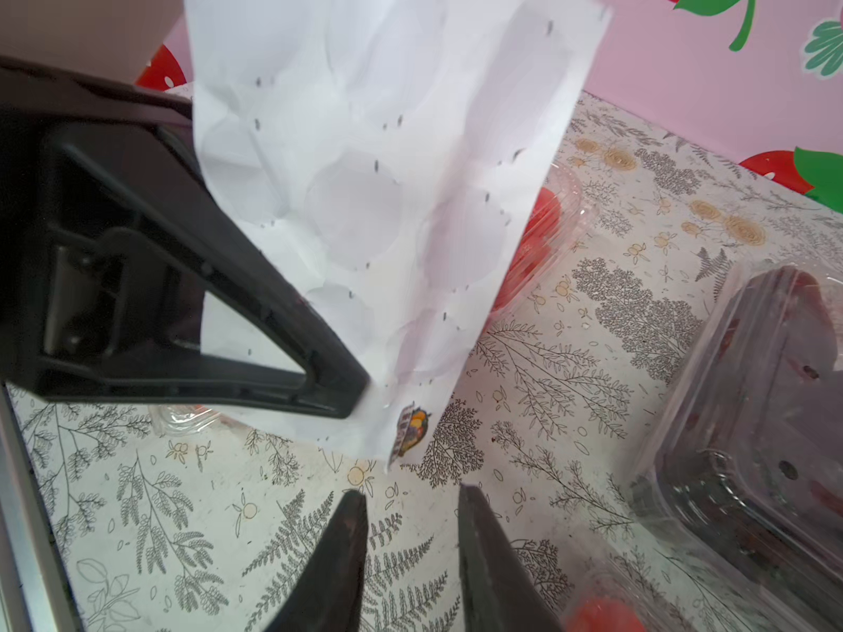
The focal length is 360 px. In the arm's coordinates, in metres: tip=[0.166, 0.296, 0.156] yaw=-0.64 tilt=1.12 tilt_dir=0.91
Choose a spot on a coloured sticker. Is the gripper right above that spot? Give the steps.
Coloured sticker: pixel (411, 428)
Going straight down, the gripper lands at: (399, 560)
Error right in the image ≈ 0.000 m
Error up in the image ≈ 0.021 m
Image right, in the arm's axes = (cos(yaw), sin(yaw)) = (cos(-0.64), sin(-0.64)) = (0.802, -0.597)
Image up, in the arm's axes = (-sin(yaw), cos(yaw)) = (0.597, 0.802)
Move = error right * image right + error up * image up = 0.000 * (0.802, -0.597) + 0.021 * (0.597, 0.802) = (0.013, 0.017) m
Target = tip + move = (0.166, 0.296) + (0.013, 0.017) = (0.179, 0.313) m
Distance to move = sqrt(0.013^2 + 0.017^2) = 0.021 m
Lined up (within 0.02 m)? 0.021 >= 0.02, so no
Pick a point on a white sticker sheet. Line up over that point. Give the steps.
White sticker sheet: pixel (375, 193)
Going straight down, the gripper lands at: (399, 560)
Error right in the image ≈ -0.011 m
Error up in the image ≈ 0.044 m
Image right, in the arm's axes = (cos(yaw), sin(yaw)) = (cos(-0.64), sin(-0.64)) = (0.802, -0.597)
Image up, in the arm's axes = (-sin(yaw), cos(yaw)) = (0.597, 0.802)
Move = error right * image right + error up * image up = -0.011 * (0.802, -0.597) + 0.044 * (0.597, 0.802) = (0.017, 0.042) m
Target = tip + move = (0.166, 0.296) + (0.017, 0.042) = (0.183, 0.338) m
Distance to move = sqrt(0.017^2 + 0.042^2) = 0.045 m
Lined up before the move (within 0.02 m)? 0.045 >= 0.02, so no
